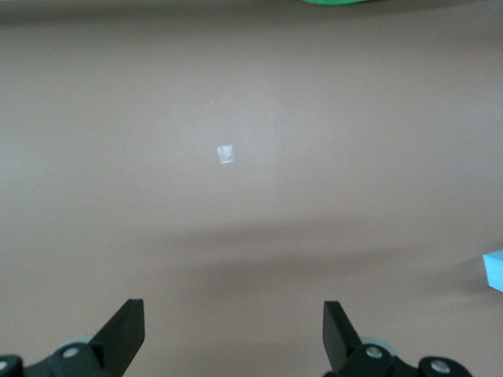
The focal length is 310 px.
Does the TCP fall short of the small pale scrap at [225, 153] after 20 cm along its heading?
yes

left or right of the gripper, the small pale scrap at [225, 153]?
left

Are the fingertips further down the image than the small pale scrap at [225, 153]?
yes

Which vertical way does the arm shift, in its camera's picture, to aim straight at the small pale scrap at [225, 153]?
up

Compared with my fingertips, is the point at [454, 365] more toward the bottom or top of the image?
bottom

